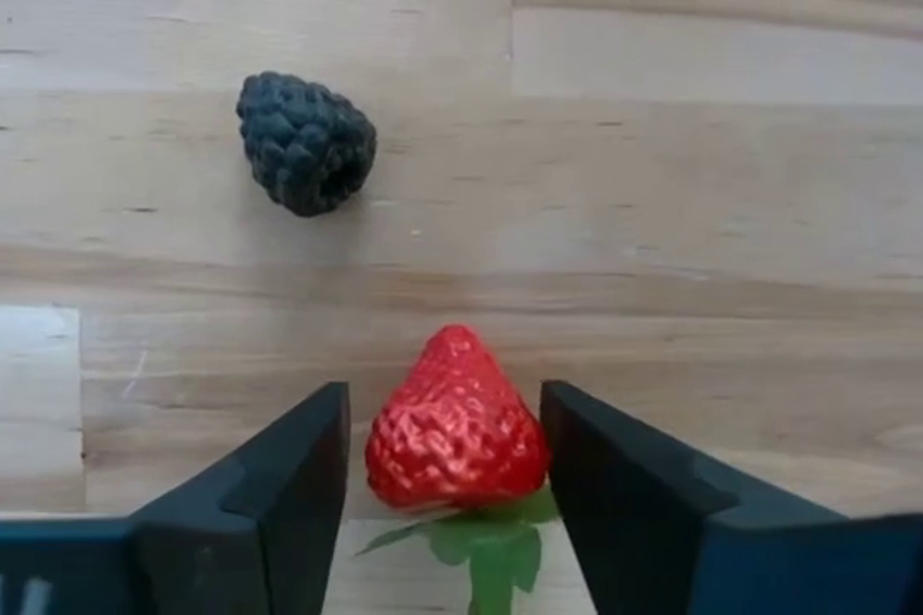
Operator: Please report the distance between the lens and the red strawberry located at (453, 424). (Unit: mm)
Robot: 94
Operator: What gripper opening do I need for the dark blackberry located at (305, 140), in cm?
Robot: 2.7
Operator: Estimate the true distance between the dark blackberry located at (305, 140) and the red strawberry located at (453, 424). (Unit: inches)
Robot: 2.1
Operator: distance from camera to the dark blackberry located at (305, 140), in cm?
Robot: 9.2
